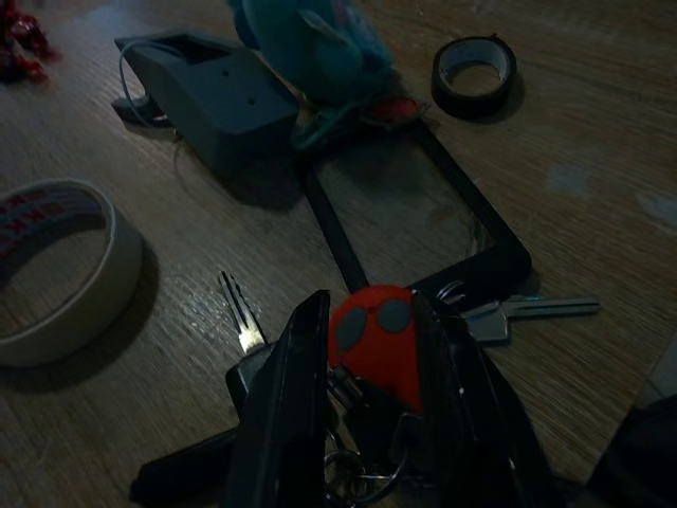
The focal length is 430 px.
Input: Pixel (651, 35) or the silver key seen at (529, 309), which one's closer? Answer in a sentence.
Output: That would be the silver key seen at (529, 309).
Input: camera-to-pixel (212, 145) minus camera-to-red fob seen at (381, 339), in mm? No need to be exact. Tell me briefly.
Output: by 51 millimeters
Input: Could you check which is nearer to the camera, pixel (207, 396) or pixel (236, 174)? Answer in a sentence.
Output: Pixel (207, 396) is nearer.
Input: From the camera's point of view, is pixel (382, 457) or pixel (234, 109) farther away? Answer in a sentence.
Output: I think pixel (234, 109).
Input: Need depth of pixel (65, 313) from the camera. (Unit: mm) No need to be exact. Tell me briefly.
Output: 161 millimeters, roughly.
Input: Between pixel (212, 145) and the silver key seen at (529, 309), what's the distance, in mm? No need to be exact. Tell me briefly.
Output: Around 150 millimeters.
